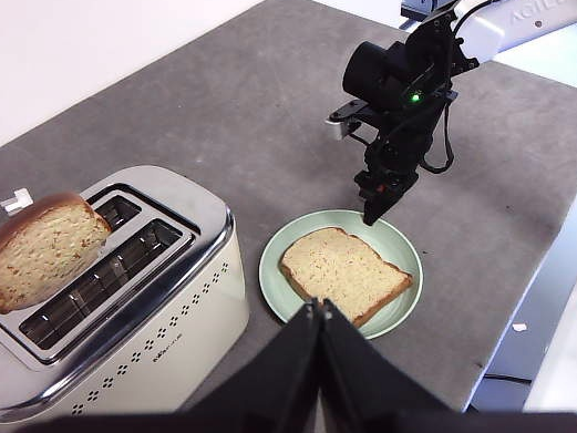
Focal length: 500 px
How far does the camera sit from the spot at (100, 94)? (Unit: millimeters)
958 millimeters

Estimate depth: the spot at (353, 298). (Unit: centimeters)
60.2 centimeters

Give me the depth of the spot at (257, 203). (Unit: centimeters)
74.2 centimeters

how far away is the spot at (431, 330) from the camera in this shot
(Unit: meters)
0.580 meters

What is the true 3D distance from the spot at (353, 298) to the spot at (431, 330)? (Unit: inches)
3.8 inches

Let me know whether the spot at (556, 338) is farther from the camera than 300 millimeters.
Yes

